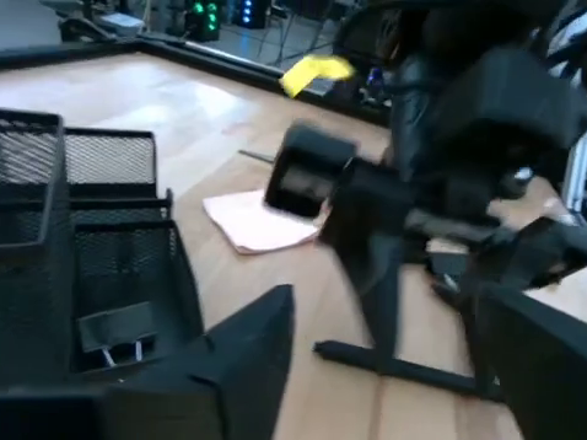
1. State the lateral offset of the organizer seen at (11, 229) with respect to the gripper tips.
172 mm to the left.
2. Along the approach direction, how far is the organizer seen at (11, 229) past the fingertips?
81 mm.
